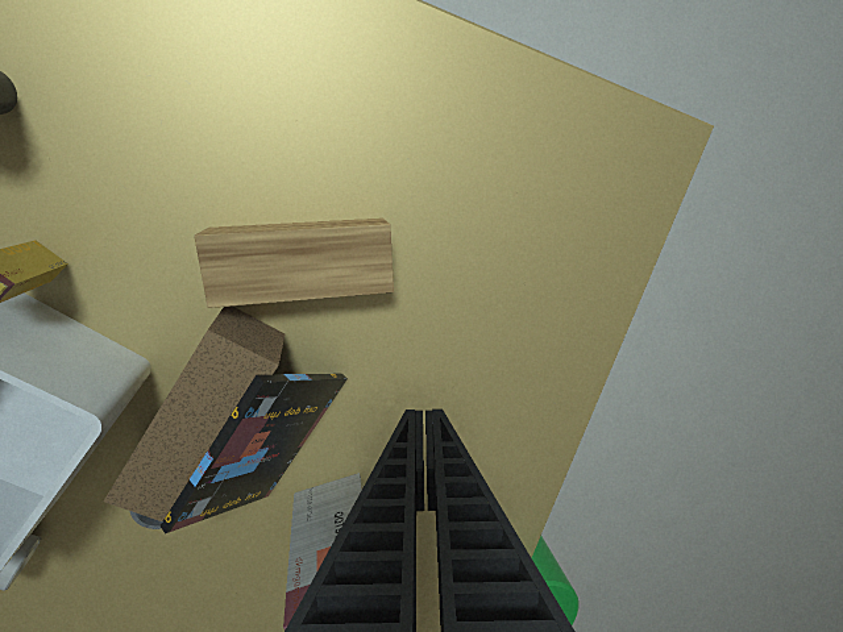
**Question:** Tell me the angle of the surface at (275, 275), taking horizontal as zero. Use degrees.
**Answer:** 0°

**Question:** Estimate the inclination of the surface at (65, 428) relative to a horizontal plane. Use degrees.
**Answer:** 0°

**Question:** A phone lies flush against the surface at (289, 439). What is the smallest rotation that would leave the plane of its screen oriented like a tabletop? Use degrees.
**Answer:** 47°

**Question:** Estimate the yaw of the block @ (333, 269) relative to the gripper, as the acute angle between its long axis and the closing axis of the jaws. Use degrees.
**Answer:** 1°

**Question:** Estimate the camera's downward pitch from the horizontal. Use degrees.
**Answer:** 68°

